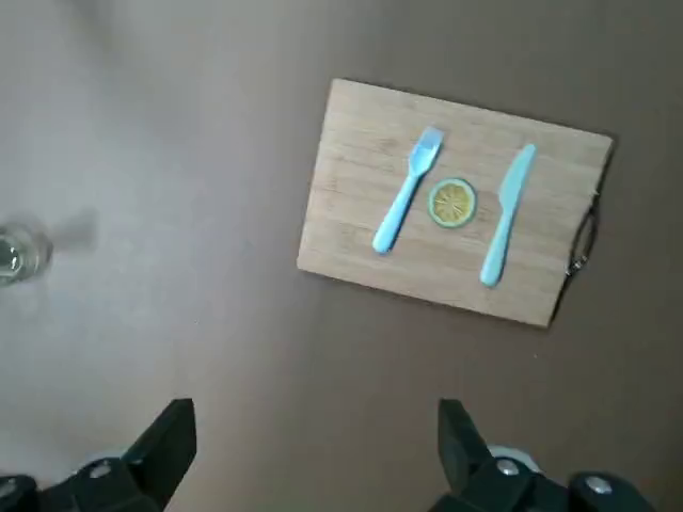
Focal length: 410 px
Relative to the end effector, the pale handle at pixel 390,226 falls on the right.
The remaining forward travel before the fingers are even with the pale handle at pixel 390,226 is 37 centimetres.
